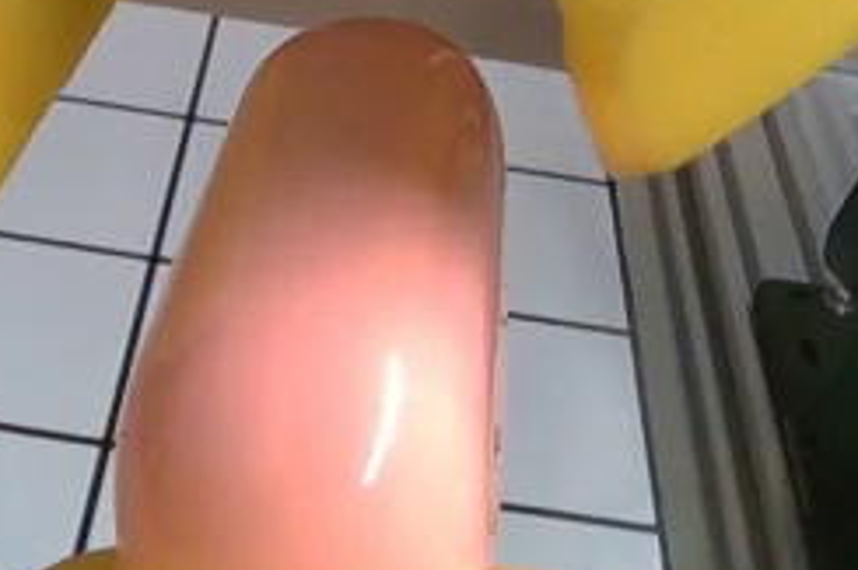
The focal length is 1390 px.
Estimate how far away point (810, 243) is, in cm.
63.7
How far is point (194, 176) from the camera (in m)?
0.620
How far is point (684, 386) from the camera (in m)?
0.555
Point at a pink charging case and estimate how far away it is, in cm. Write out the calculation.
Location: (320, 354)
Edges: (117, 454), (495, 462)
Size in the image = sqrt((495 - 117)**2 + (462 - 454)**2) = 378 px
True size ~ 2.1 cm
Distance from the camera = focal length * true size / size in the image = 1390 * 2.1 / 378 = 7.7 cm
